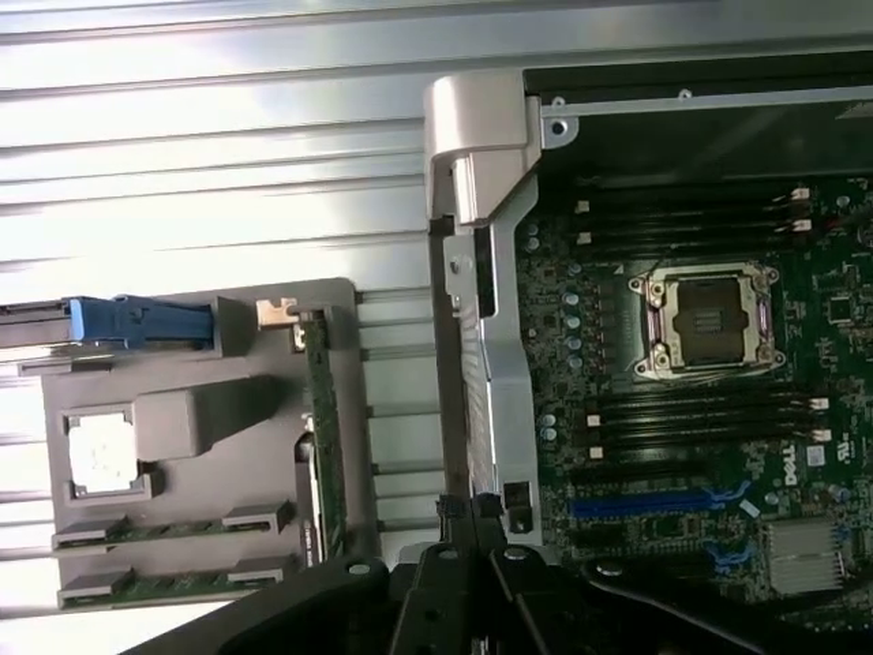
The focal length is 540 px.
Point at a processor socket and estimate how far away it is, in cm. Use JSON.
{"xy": [711, 319], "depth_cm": 35.5}
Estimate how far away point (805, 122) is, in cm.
26.4
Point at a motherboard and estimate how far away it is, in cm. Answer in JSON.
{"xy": [682, 410], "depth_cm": 35.4}
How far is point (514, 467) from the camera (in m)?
0.204
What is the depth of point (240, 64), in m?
0.373
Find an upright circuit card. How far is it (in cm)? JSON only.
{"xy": [322, 437], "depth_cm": 29.7}
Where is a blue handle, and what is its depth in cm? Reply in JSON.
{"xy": [137, 322], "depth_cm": 24.2}
